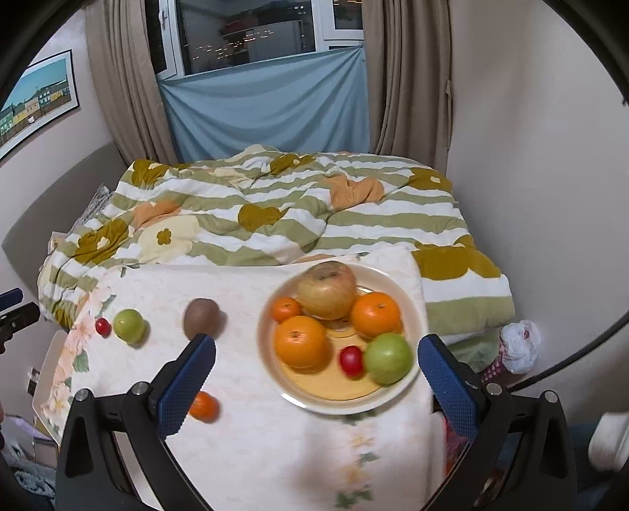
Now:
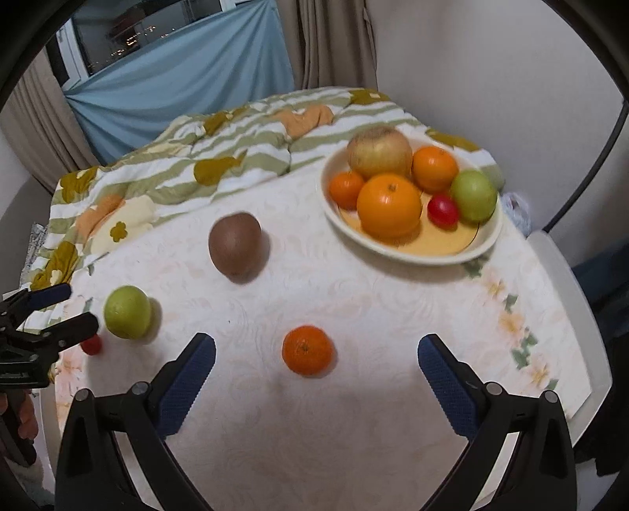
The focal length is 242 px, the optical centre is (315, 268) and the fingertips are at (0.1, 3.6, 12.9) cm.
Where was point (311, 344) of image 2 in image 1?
[199, 404]
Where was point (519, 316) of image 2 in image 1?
[368, 473]
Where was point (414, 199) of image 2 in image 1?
[317, 348]
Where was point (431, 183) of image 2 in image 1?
[362, 331]
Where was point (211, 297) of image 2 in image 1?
[176, 343]
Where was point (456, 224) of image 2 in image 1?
[362, 374]
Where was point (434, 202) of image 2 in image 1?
[345, 352]
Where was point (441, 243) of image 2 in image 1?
[335, 386]
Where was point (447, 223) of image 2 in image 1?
[349, 372]
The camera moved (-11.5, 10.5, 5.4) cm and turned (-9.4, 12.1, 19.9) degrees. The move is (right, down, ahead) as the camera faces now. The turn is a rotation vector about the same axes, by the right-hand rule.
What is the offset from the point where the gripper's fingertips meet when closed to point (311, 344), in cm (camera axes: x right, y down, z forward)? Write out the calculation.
In image 1: (199, 404)
Lens distortion: too large to triangulate
Depth ≈ 15.2 cm
Right of the camera ≈ -0.2 cm
Down from the camera ≈ 5.0 cm
Offset = (right, down, depth) − fingertips = (-0.2, 5.0, 15.2) − (0.1, 3.6, 12.9) = (-0.3, 1.4, 2.3) cm
Is that point where the fingertips would close? no
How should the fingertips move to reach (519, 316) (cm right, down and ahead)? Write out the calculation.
In image 1: (368, 473)
Lens distortion: too large to triangulate
Depth ≈ 16.1 cm
Right of the camera ≈ 19.1 cm
Down from the camera ≈ 4.5 cm
Offset = (right, down, depth) − fingertips = (19.1, 4.5, 16.1) − (0.1, 3.6, 12.9) = (19.0, 0.9, 3.2) cm
Is that point where the fingertips would close? no
